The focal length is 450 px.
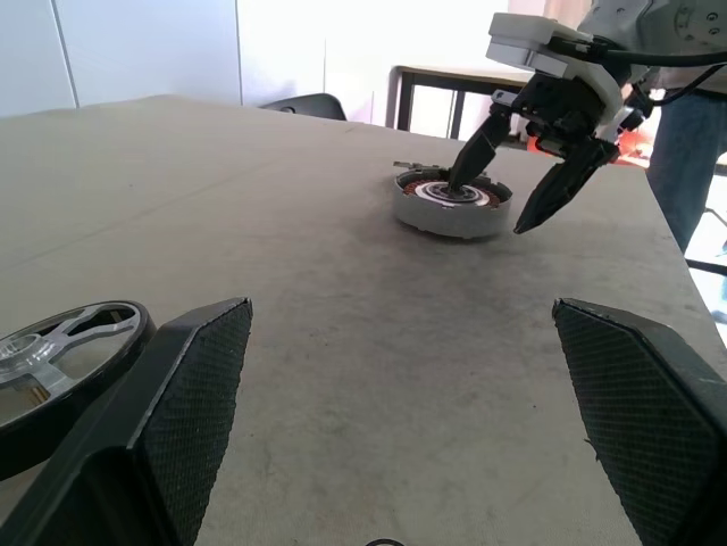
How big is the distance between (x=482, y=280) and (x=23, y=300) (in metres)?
0.265

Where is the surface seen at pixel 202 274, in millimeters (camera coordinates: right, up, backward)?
(-97, 1, -273)

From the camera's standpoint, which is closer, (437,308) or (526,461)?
(526,461)

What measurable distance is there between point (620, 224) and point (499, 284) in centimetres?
17.8

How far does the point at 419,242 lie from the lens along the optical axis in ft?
1.090

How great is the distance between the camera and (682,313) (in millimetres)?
266

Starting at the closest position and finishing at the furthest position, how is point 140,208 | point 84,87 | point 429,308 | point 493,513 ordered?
1. point 493,513
2. point 429,308
3. point 140,208
4. point 84,87

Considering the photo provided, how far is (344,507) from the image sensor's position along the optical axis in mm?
148

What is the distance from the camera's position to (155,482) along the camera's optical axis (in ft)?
0.197

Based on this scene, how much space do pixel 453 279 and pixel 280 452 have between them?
162 millimetres

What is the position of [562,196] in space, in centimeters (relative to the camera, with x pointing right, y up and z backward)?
(13.6, 5.5, -30.4)

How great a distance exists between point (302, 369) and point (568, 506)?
0.383 feet

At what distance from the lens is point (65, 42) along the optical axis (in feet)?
2.202

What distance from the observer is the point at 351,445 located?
0.558 ft

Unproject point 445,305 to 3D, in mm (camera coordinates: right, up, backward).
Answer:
(48, -17, -260)

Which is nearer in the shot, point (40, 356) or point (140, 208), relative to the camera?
point (40, 356)

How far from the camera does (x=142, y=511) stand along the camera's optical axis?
0.197 feet

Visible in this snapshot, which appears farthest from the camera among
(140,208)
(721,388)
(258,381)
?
(140,208)

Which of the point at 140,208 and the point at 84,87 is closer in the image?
the point at 140,208

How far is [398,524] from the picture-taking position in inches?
5.68

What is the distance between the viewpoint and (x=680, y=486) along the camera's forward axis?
6.3cm

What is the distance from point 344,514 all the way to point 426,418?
5.3 cm
